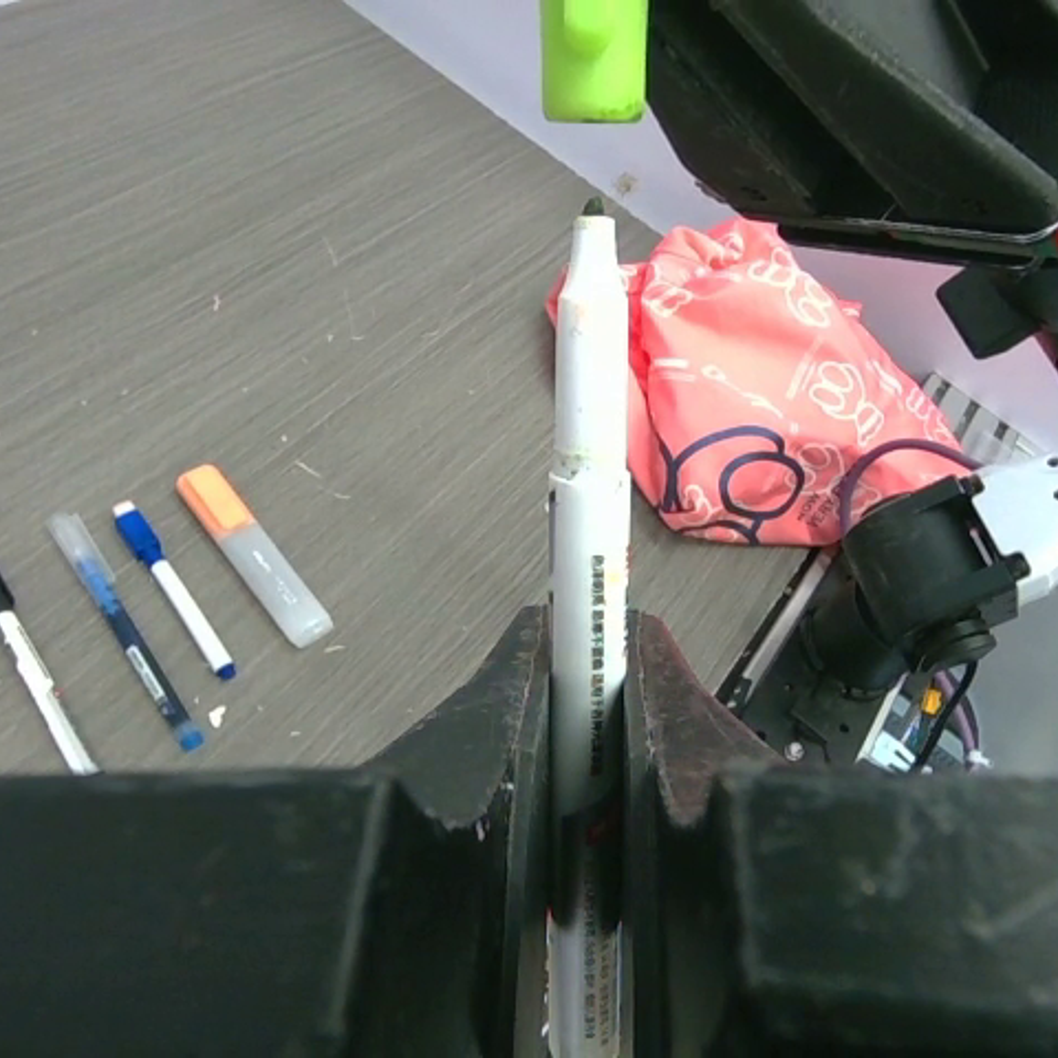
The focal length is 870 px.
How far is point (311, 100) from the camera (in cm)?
67.8
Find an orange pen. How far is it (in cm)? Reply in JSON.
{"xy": [252, 554], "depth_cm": 45.2}
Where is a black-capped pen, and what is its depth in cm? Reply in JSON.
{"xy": [18, 649], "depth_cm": 39.3}
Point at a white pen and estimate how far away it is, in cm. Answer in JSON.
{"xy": [589, 472], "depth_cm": 10.1}
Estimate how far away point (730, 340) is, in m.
0.576
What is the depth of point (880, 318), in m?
0.725
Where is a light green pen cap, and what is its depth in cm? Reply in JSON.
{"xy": [594, 54], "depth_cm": 8.6}
